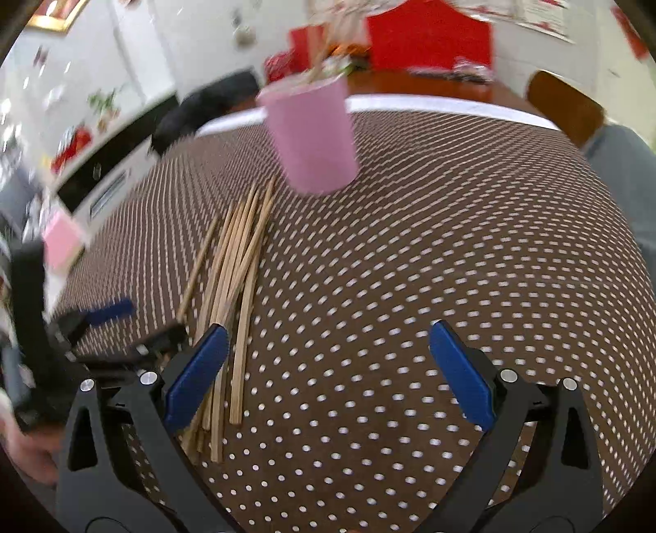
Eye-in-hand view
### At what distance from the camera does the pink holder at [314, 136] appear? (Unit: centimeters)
20.5 cm.

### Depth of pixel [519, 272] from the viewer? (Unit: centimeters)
Maybe 15.5 cm.

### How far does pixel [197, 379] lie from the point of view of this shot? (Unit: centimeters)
That's 7.6 cm.

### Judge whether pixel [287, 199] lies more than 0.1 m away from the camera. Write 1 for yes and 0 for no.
1

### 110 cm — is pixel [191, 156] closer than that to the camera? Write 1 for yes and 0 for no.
1

